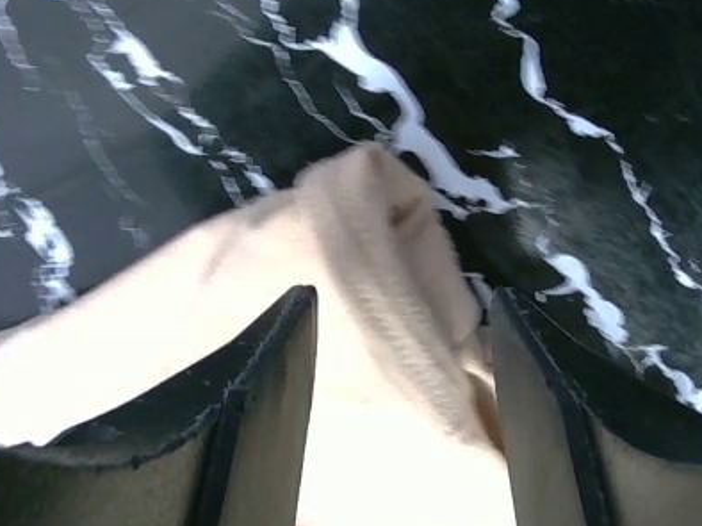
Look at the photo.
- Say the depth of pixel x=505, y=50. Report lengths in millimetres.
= 158
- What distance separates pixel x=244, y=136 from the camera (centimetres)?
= 20.3
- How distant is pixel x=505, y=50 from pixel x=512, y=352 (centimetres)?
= 7.5
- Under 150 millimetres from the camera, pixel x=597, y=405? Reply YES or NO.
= YES
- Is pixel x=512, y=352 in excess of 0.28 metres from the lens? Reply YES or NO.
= NO
